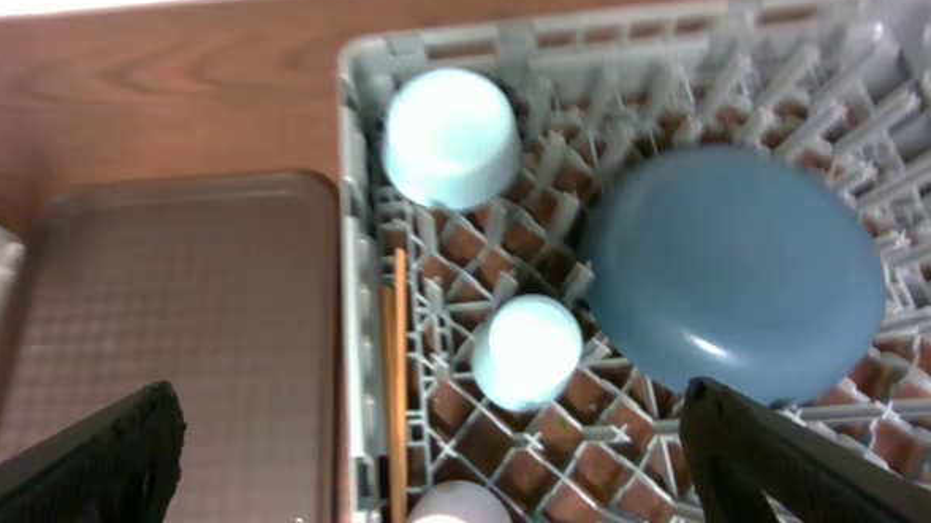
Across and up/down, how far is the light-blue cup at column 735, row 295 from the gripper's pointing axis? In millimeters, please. 199 mm right / 98 mm down
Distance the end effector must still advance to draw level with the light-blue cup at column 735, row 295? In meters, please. 0.209 m
